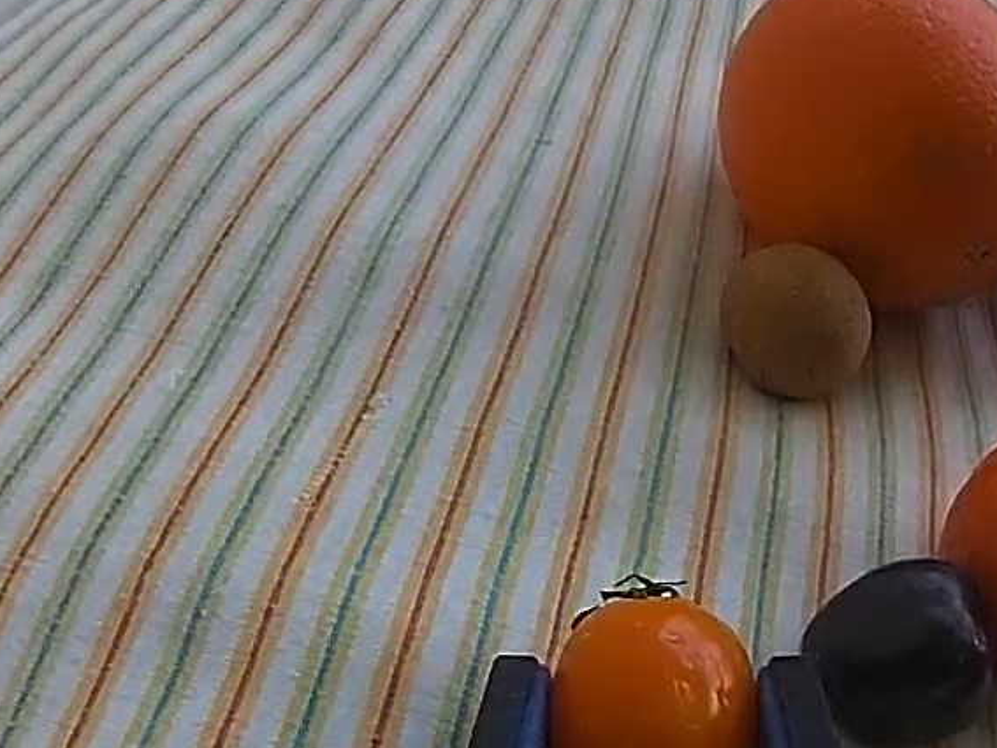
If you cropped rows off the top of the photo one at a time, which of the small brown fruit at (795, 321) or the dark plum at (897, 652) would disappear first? the small brown fruit
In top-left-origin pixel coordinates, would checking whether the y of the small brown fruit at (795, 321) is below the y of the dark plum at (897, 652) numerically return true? yes
